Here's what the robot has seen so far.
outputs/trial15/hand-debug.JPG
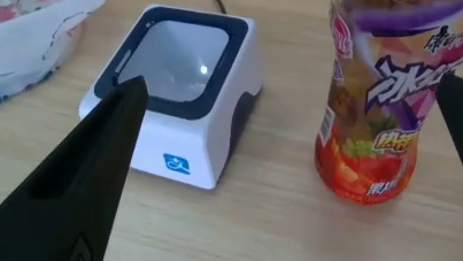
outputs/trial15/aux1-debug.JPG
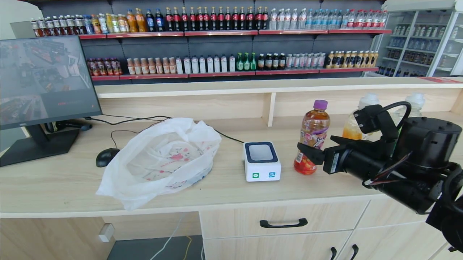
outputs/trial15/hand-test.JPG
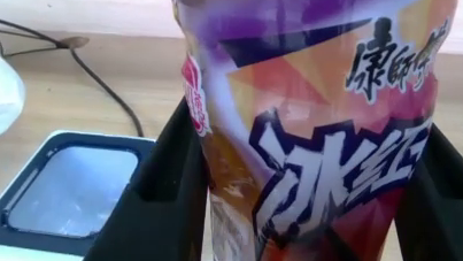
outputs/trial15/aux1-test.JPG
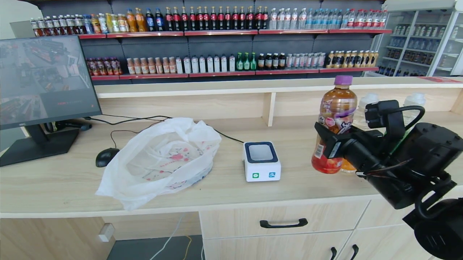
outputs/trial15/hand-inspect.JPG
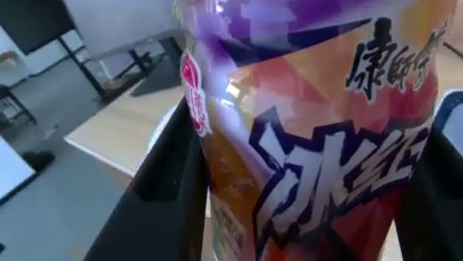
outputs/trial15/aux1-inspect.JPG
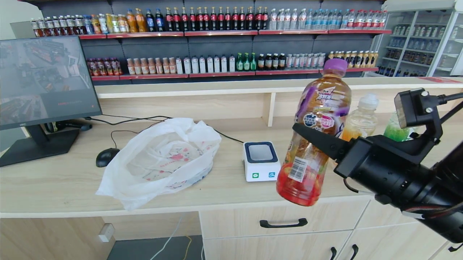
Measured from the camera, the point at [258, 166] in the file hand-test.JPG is 3.0 inches away.
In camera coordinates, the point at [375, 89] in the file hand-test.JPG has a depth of 2.5 inches.
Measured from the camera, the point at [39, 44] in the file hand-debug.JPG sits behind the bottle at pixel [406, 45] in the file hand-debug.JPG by 8.0 inches.
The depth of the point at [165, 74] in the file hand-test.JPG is 19.9 inches.
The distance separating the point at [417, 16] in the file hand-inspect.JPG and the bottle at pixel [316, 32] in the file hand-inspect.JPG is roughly 0.7 inches.
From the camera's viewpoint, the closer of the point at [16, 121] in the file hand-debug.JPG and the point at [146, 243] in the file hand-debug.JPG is the point at [146, 243] in the file hand-debug.JPG.
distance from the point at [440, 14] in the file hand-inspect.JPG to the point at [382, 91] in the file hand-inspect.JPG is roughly 0.7 inches
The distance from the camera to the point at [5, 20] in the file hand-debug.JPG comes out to 16.4 inches.
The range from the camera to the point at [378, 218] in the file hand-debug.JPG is 9.3 inches.
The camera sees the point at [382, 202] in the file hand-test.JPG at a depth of 3.2 inches.
